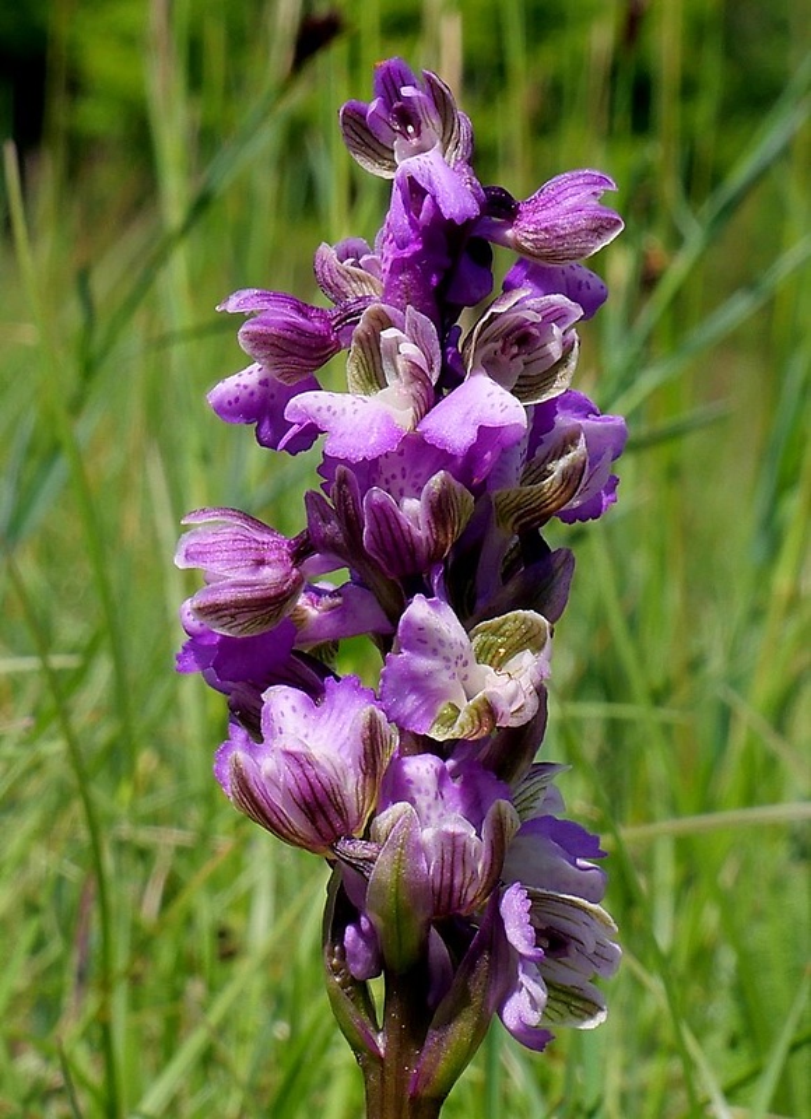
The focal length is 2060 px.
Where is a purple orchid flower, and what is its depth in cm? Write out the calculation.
Pixel: (420, 596)
Edges: (420, 76), (420, 1108)
Span in pixels = 1108 - 76 = 1032 px
Actual span ≈ 7.0 cm
Distance = focal length · actual span / span in pixels = 2060 · 7.0 / 1032 = 14.0 cm
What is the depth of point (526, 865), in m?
0.142
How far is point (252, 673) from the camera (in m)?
0.143
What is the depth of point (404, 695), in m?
0.134
